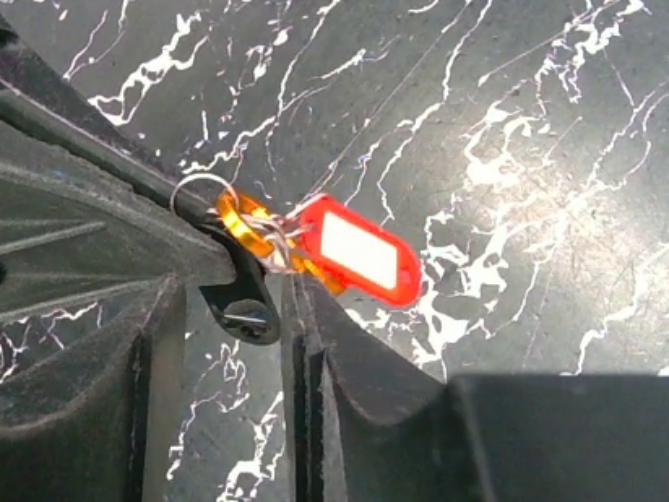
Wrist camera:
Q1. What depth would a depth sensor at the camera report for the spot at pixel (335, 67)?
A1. 34.8 centimeters

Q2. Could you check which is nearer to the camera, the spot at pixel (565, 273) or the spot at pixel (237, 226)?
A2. the spot at pixel (237, 226)

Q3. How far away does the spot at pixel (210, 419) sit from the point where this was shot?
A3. 37.0 centimeters

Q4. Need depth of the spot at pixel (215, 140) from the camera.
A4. 36.4 centimeters

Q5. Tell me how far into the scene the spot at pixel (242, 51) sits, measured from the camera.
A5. 35.9 centimeters

